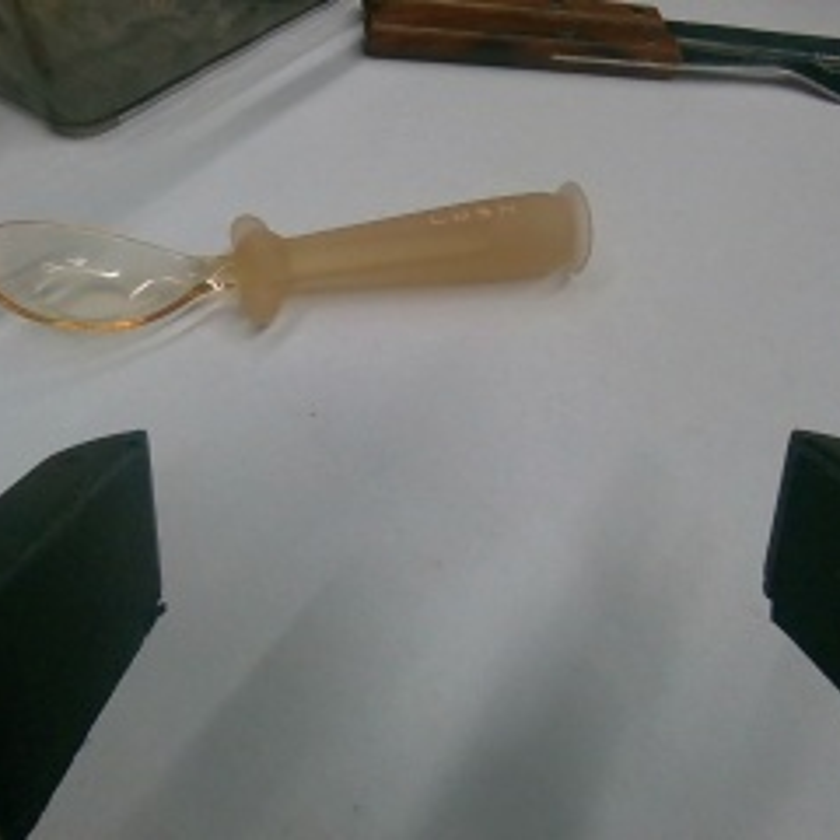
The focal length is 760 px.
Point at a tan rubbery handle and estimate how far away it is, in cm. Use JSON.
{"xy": [516, 236], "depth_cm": 17.3}
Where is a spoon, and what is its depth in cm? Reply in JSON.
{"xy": [78, 278], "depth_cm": 17.1}
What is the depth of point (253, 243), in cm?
16.8
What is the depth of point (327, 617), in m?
0.130
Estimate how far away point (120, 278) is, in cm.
17.2
